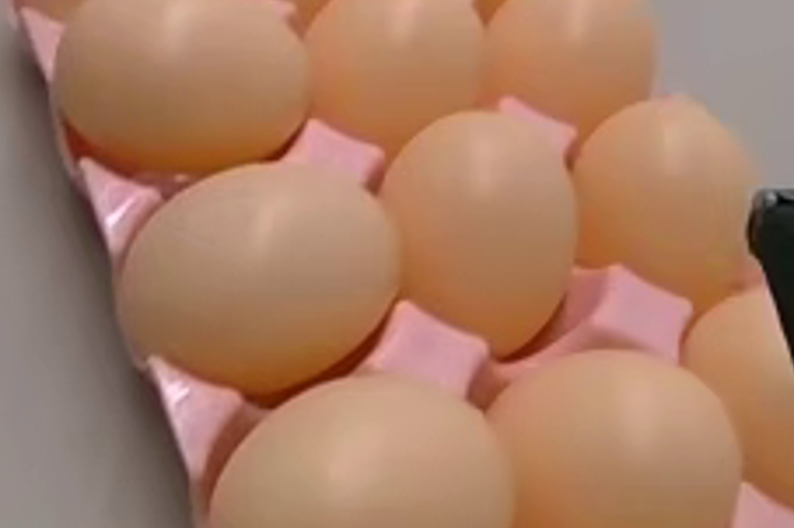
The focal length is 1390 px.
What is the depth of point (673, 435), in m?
0.22
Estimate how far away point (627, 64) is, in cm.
29.9
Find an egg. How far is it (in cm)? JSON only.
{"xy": [365, 505], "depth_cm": 20.0}
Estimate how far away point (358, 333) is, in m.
0.24
